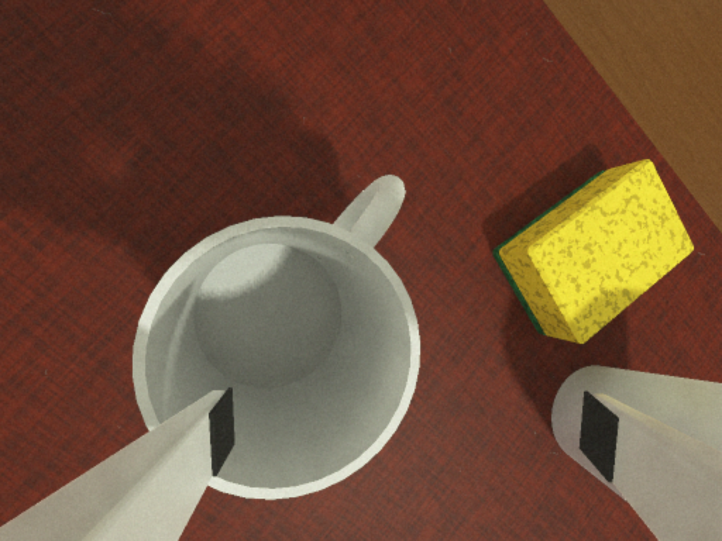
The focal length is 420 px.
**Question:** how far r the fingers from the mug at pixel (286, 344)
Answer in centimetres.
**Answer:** 11.7

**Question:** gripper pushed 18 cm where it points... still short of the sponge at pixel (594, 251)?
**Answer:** no

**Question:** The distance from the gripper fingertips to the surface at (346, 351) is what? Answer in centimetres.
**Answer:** 9.0

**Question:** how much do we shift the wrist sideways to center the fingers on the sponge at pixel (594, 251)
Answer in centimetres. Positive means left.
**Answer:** -11.1

